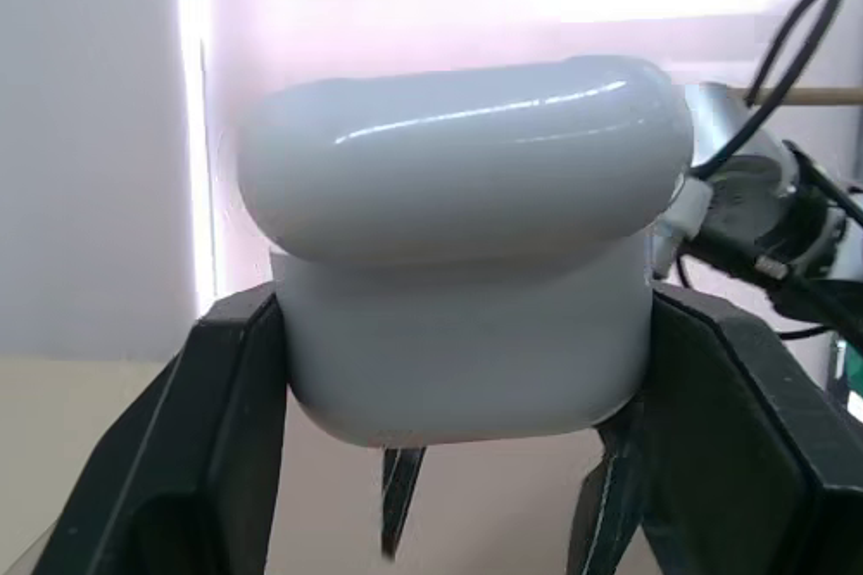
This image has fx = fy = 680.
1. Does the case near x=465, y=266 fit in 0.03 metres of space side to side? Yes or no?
No
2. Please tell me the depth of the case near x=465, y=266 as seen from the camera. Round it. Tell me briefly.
The estimated depth of the case near x=465, y=266 from the camera is 3 inches.
